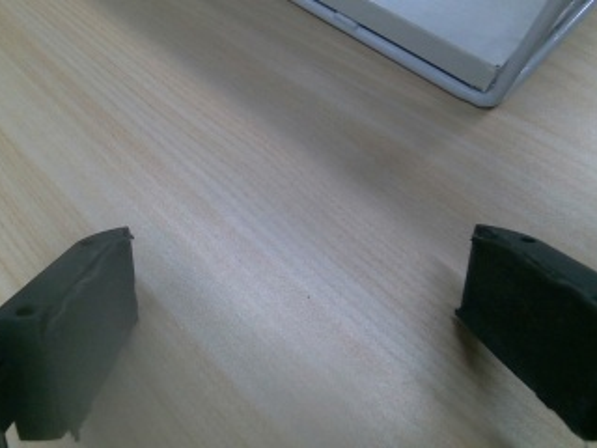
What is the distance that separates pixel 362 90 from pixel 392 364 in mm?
116

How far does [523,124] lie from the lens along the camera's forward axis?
0.18 m

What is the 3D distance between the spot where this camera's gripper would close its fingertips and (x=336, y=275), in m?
0.04

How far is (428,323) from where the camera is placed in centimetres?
13.8

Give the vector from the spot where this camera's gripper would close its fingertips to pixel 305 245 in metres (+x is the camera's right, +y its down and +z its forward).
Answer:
(0.003, 0.001, 0.034)

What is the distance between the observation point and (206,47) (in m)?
0.19

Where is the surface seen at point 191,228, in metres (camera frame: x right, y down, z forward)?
(-0.040, 0.002, 0.146)

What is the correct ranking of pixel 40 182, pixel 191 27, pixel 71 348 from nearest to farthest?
pixel 71 348 → pixel 40 182 → pixel 191 27

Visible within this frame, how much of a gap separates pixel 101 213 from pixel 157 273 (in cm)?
3.4

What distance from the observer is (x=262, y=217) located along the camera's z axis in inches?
5.93

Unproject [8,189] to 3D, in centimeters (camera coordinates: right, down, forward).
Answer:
(-11.3, -1.4, 14.8)

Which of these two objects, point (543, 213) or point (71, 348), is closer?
point (71, 348)

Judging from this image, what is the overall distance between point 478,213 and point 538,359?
7.8 cm

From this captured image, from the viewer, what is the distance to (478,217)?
15.7 cm

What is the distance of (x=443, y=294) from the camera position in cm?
14.3

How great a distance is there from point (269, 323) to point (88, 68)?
144 millimetres

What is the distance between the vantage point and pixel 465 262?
14.9cm

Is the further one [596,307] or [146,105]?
[146,105]

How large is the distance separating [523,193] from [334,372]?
0.332ft

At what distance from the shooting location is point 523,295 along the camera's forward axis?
91mm

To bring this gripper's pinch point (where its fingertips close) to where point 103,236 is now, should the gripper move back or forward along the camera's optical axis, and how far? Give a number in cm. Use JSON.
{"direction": "back", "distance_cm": 2.1}

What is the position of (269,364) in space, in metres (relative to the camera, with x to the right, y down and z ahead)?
(-0.009, 0.044, 0.127)

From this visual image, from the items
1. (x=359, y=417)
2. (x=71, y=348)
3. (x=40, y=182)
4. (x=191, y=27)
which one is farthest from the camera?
(x=191, y=27)

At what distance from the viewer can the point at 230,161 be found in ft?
0.53

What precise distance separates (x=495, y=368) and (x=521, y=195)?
0.07m

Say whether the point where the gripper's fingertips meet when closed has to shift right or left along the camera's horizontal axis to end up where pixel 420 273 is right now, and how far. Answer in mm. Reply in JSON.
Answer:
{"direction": "right", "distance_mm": 43}

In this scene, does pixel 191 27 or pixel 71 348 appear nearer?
pixel 71 348
